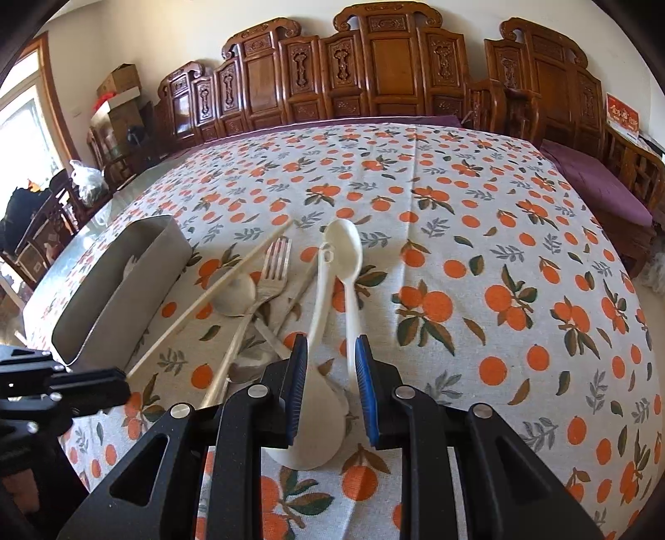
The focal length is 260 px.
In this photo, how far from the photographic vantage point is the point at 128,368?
0.181 m

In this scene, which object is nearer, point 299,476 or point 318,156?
point 299,476

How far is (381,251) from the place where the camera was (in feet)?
0.753

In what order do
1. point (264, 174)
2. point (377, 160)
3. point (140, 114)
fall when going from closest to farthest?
point (377, 160)
point (264, 174)
point (140, 114)

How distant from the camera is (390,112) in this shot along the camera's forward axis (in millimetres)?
996

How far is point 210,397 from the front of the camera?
15.6cm

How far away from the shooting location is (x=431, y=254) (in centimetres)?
21.7

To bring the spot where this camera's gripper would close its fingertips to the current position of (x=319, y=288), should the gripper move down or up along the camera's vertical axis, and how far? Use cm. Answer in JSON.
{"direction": "up", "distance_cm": 3.1}

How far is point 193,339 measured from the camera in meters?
0.195

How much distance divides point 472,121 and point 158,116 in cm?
212.2

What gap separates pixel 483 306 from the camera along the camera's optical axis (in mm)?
171

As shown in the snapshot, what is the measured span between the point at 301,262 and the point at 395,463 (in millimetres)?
182

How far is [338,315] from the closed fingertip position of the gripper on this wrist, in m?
0.062

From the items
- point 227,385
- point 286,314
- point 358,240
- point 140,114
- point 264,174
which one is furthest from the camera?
point 140,114

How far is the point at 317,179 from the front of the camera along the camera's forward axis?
0.351m

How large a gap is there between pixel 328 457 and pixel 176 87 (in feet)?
6.977

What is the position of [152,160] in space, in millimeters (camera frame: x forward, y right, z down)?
(1447, -1362, -913)

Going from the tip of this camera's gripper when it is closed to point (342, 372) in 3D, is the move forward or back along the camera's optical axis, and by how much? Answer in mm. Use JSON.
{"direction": "forward", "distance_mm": 30}

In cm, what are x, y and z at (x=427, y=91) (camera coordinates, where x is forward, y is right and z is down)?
(87.1, 44.1, -86.1)

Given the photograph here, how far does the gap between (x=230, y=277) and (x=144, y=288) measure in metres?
0.095

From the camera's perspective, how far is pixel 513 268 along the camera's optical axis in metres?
0.188

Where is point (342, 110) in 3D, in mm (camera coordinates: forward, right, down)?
(1063, 57, -840)

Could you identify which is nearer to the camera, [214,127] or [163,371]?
[163,371]

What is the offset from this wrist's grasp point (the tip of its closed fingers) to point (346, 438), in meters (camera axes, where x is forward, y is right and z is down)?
(0.000, 0.008, 0.056)

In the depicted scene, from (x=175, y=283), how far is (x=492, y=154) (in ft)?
1.769

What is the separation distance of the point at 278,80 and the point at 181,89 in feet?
2.722

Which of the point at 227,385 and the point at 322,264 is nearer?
the point at 227,385
